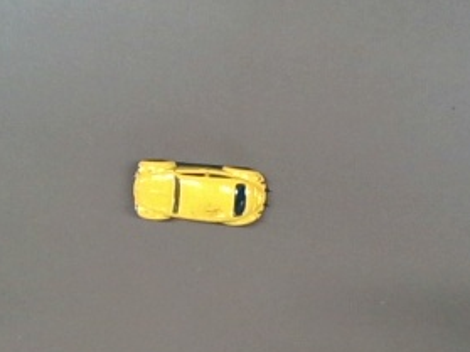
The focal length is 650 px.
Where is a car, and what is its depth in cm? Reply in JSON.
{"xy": [201, 194], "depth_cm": 50.4}
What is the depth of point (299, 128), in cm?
52.6
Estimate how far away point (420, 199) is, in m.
0.53
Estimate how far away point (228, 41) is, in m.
0.52
